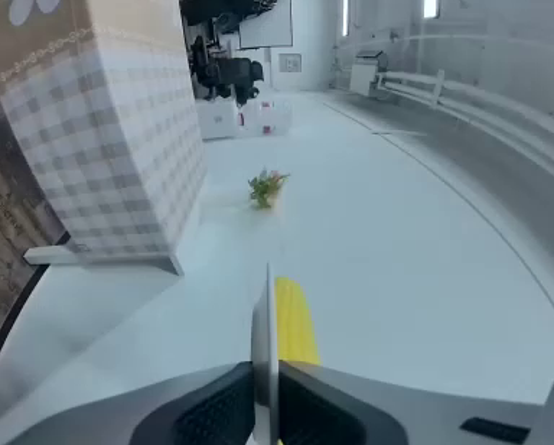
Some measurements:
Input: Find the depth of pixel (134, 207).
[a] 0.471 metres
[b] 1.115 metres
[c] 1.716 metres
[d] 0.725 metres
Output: [a] 0.471 metres
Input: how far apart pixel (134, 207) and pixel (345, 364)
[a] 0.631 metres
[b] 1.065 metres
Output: [a] 0.631 metres
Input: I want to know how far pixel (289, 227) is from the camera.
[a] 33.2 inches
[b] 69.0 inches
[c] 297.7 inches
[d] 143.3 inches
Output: [a] 33.2 inches
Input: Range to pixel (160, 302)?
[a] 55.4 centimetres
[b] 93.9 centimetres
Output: [a] 55.4 centimetres
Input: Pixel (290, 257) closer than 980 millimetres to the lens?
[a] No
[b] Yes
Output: [b] Yes
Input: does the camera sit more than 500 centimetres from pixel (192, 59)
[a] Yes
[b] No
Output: [b] No
